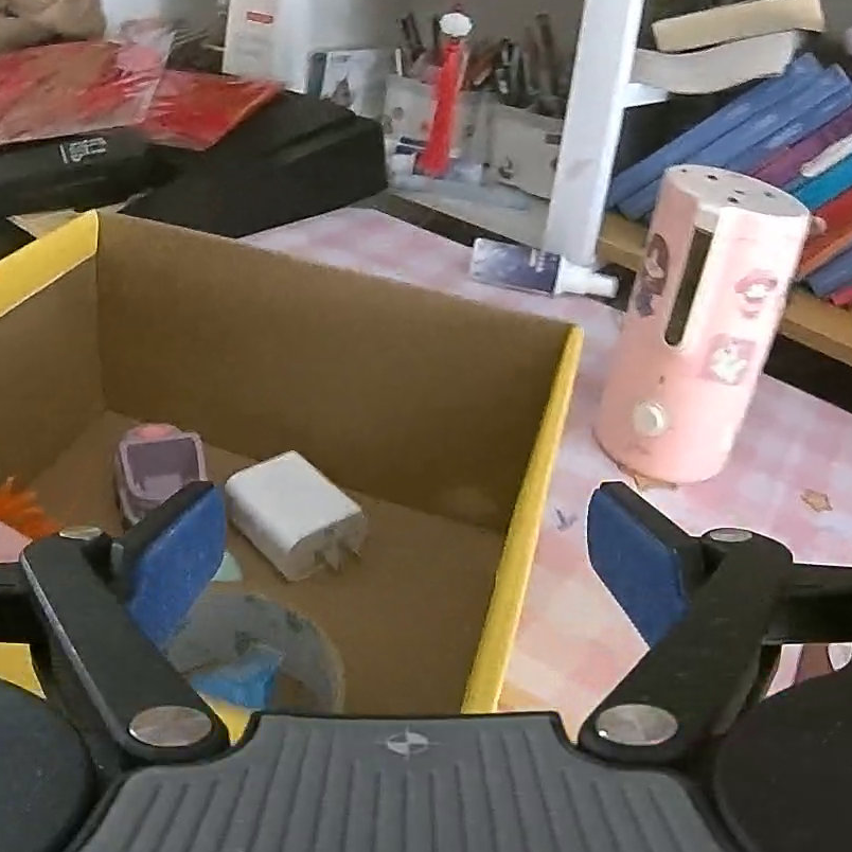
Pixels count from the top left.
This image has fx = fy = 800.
**Does the white charger block seen at 285,504 need to be pushed right or left to be horizontally centred in the photo?
(A) right (B) left**
(A)

**Hey, can you tell me if the white charger block seen at 285,504 is narrower than 10cm?
(A) No (B) Yes**
(B)

